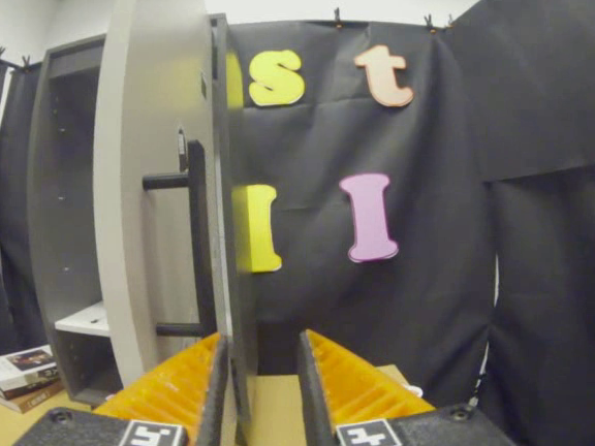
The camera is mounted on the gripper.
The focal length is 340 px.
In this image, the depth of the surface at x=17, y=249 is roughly 68.4 cm.
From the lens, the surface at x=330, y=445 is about 6.6 cm away.
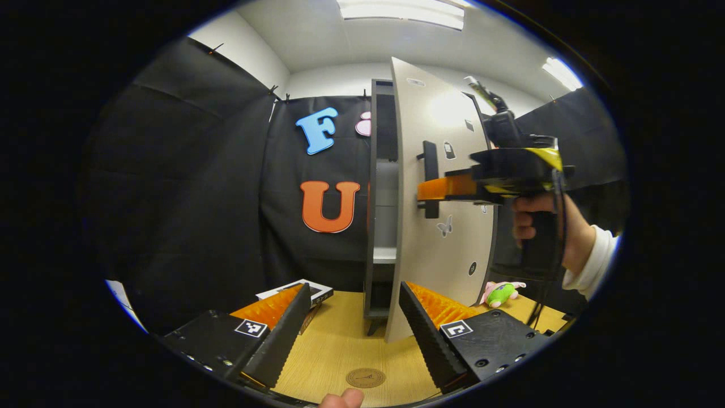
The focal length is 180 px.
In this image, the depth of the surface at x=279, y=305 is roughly 9.9 cm.
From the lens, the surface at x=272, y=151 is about 92.7 cm away.
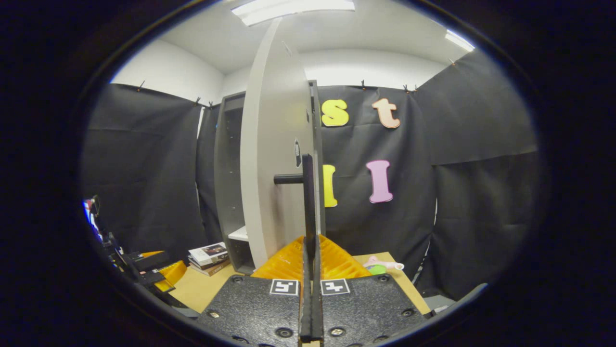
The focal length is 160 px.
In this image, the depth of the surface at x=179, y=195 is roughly 67.1 cm.
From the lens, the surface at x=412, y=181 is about 82.8 cm away.
